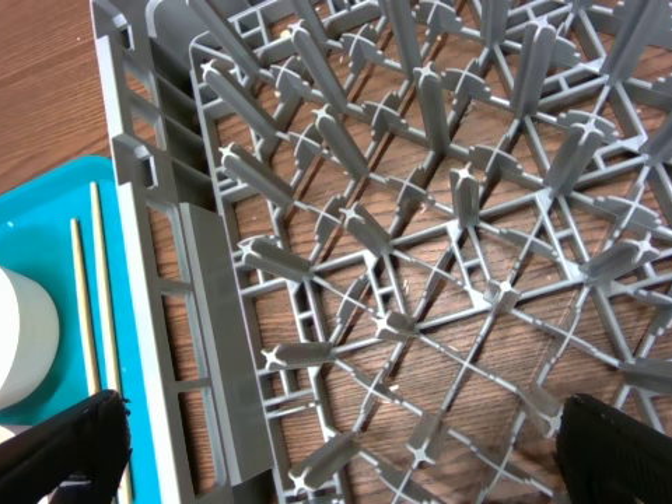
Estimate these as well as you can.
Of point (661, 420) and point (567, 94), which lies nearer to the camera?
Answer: Point (661, 420).
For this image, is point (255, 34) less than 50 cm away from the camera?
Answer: Yes.
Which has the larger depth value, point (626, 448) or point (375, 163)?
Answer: Point (375, 163).
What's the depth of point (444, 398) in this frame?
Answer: Approx. 25.9 cm.
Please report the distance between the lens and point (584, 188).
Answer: Approx. 26.6 cm.
